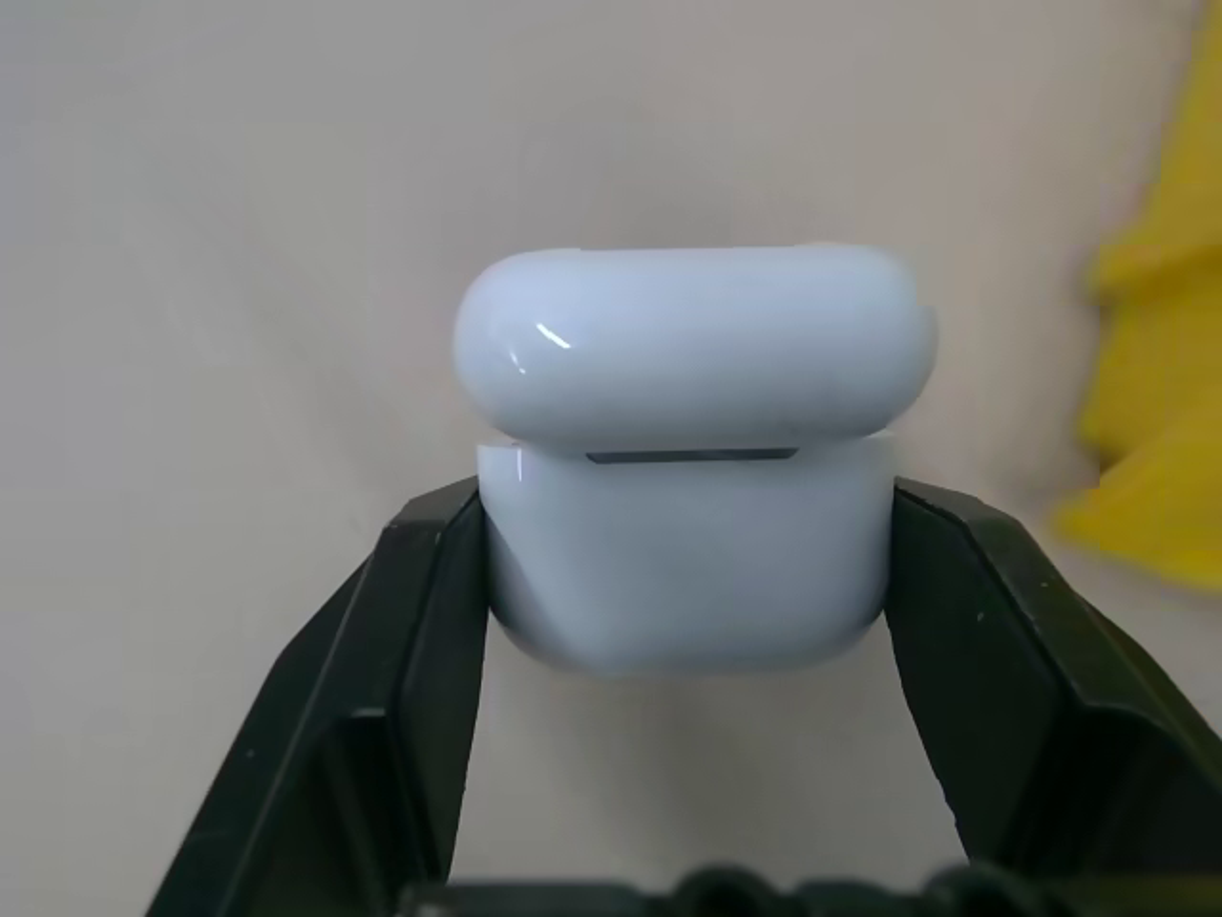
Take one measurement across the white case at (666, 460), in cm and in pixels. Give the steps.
Real size: about 4.6 cm
Edge pixels: (478, 465), (891, 456)
Size in pixels = sqrt((891 - 478)^2 + (465 - 456)^2) = 413 px
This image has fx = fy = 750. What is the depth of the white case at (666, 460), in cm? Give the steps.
Depth = focal length * real size / size in pixels = 750 * 4.6 / 413 = 8.4 cm
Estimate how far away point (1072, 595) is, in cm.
6.6
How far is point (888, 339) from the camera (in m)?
0.071
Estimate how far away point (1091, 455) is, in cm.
13.7
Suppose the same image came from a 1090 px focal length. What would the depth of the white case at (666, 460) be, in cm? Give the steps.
Depth = focal length * real size / size in pixels = 1090 * 4.6 / 413 = 12.1 cm
